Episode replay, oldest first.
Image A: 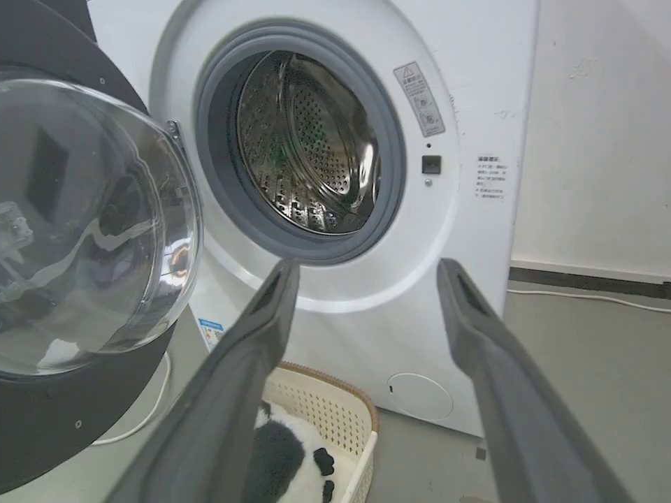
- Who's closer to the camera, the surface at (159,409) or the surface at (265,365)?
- the surface at (265,365)
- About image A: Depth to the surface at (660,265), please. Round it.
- around 77 cm
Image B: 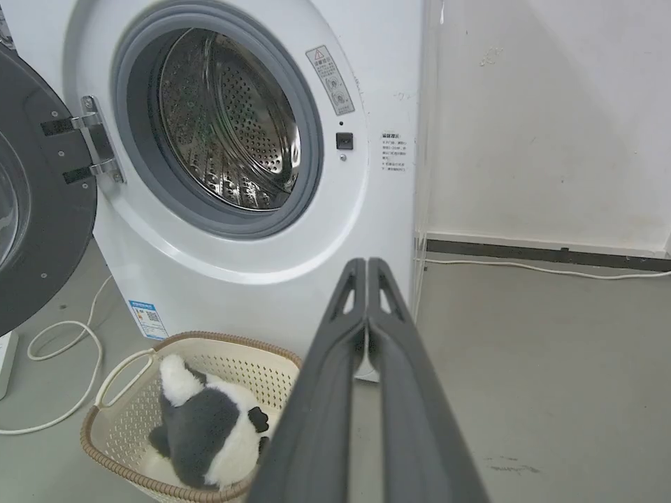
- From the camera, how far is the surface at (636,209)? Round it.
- around 83 cm
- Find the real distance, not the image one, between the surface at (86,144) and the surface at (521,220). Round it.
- around 100 cm
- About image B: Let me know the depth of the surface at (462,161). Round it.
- around 91 cm
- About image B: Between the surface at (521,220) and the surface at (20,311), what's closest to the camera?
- the surface at (20,311)
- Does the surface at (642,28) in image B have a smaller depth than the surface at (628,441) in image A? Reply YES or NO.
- NO
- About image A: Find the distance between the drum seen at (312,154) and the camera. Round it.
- around 78 cm
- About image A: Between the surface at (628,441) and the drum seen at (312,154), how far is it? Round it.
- around 81 cm
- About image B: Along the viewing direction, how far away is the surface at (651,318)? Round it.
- around 75 cm
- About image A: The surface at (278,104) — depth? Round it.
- around 65 cm
